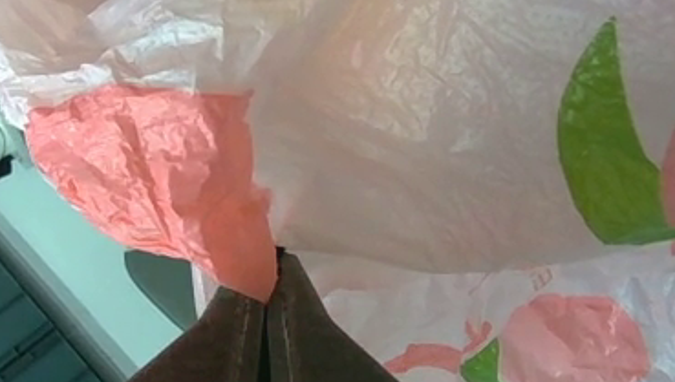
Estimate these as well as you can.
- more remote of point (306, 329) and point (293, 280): point (293, 280)
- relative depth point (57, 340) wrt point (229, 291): 232.8 cm
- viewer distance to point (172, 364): 9.2 cm
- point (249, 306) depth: 11.7 cm
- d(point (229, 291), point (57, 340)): 252.6 cm
